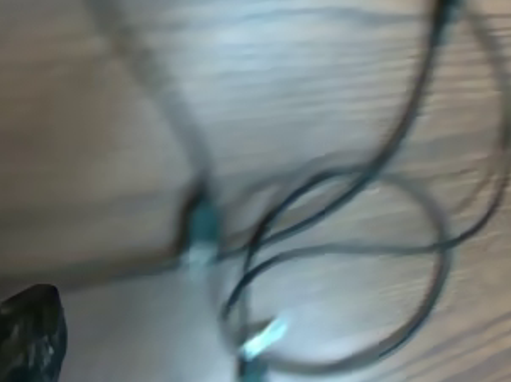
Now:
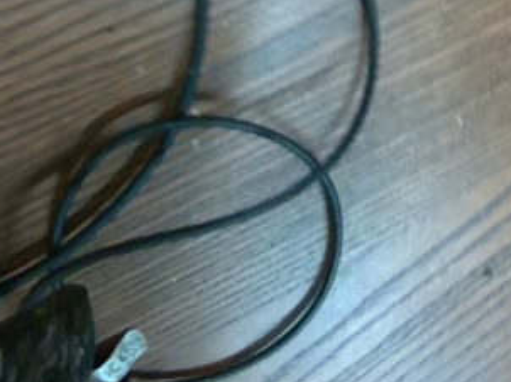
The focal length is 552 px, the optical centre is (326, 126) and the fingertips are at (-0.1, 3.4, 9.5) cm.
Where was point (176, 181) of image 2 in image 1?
[354, 216]
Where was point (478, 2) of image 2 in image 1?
out of view
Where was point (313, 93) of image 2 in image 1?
[453, 184]
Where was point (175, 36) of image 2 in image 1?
[390, 117]
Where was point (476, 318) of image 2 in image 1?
out of view
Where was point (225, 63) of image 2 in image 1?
[412, 145]
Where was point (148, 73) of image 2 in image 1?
[364, 136]
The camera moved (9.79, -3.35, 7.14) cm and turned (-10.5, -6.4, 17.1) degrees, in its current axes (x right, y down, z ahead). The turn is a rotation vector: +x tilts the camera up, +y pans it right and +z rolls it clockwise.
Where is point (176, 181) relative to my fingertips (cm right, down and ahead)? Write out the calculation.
Same point in image 1: (354, 216)
Lens distortion: small
Without the rotation = (354, 216) rotated by (10.5, 6.4, -17.1) degrees = (425, 95)
Shift in x = 425 - 176 = 249 px
Pixels from centre = 425 - 326 = 99 px
Depth = (focal length × move right - pixels from centre × move ahead) / shift = (552 × 9.79 - 99 × 7.14) / 249 = (5404.08 - 706.86) / 249 = 4697.22 / 249 = 18.9 cm
Right of the camera = (x - centre x) × depth / focal length = (176 - 326) × 18.9 / 552 = -5.1 cm
Down from the camera = (y - centre y) × depth / focal length = (181 - 126) × 18.9 / 552 = 1.9 cm
From the fingertips = (right, down, depth) - fingertips = (-5.1, 1.9, 18.9) - (-0.1, 3.4, 9.5) = (-5.0, -1.5, 9.4) cm
Between the fingers? no
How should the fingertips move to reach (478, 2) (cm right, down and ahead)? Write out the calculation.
Same point in image 1: out of view, so can't triangulate
Estimated depth ≈ 20.1 cm
Right of the camera = (x - centre x) × depth / focal length = (478 - 326) × 20.1 / 552 = 5.5 cm
Down from the camera = (y - centre y) × depth / focal length = (2 - 126) × 20.1 / 552 = -4.5 cm
From the fingertips = (right, down, depth) - fingertips = (5.5, -4.5, 20.1) - (-0.1, 3.4, 9.5) = (5.6, -7.9, 10.6) cm
Between the fingers? no
